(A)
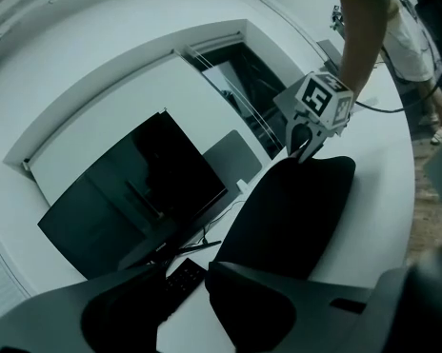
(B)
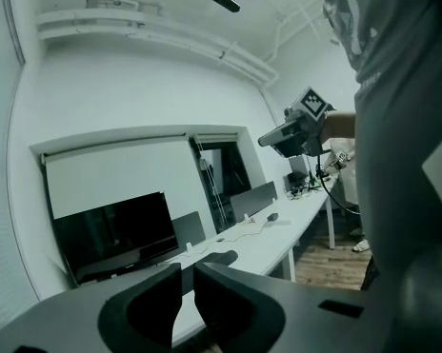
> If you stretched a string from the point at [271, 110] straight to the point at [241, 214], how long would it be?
2287 mm
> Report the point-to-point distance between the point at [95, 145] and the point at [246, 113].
1947 mm
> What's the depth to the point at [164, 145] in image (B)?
1253 mm
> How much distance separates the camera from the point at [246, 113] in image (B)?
2102 mm
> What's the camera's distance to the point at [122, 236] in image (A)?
370 mm
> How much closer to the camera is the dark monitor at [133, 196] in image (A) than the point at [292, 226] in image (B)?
497 mm
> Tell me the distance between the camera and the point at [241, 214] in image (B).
1330 mm
